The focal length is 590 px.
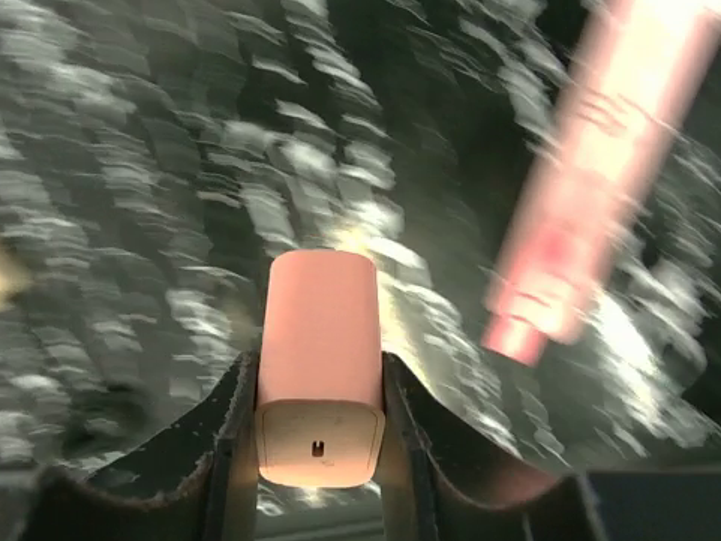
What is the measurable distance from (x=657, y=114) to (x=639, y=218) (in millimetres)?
65

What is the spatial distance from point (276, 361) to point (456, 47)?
0.967ft

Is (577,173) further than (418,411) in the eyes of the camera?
Yes

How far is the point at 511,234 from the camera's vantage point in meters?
0.38

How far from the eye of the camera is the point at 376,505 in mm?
467

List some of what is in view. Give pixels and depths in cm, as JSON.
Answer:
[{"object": "peach plug", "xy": [320, 360], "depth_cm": 12.4}, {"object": "pink power strip", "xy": [609, 150], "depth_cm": 32.6}]

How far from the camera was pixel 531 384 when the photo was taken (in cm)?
39.9

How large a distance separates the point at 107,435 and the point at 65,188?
228mm

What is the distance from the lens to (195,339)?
1.570 ft

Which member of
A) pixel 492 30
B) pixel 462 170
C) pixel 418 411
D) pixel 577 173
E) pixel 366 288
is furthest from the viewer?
pixel 462 170

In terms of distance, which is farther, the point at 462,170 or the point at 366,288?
the point at 462,170

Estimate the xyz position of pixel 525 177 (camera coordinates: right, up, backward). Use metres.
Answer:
(0.101, 0.057, -0.369)

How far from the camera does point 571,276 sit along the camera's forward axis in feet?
1.14

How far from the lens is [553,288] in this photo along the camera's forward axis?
0.35 meters

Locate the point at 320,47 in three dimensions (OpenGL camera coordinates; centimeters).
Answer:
(-2.7, 14.7, -39.0)

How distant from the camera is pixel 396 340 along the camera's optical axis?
422mm

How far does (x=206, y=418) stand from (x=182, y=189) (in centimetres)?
36.8

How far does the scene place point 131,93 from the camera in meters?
0.44
